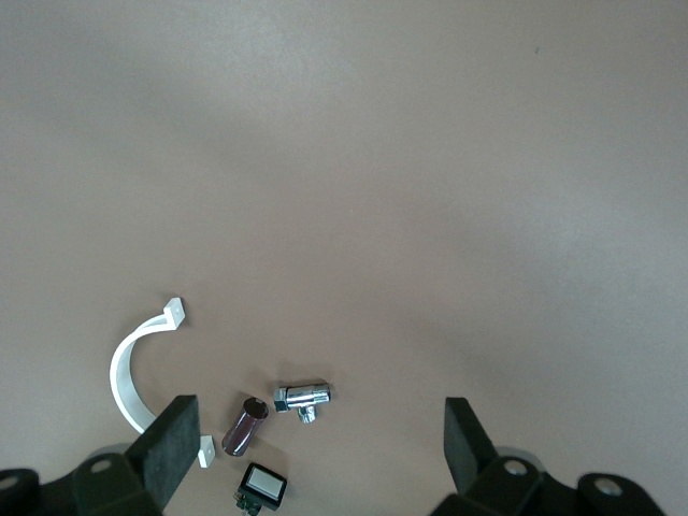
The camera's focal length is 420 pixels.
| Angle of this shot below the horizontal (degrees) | 72 |
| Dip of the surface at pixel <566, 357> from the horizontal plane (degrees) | 0 |
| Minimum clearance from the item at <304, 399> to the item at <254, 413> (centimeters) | 1.7 |
